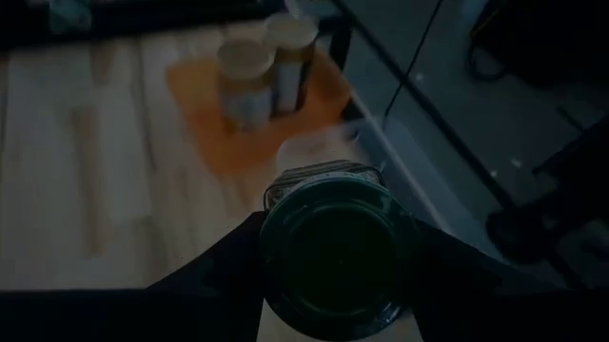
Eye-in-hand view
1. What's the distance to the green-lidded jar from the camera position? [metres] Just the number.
0.080
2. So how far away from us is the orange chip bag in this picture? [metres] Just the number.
can't see any orange chip bag
